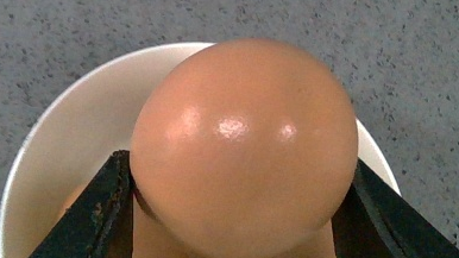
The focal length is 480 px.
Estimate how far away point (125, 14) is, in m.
0.233
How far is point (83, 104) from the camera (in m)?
0.152
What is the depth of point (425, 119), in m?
0.215
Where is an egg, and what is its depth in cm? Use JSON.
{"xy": [246, 142], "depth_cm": 8.2}
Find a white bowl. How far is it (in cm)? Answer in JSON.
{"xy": [87, 124], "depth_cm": 15.6}
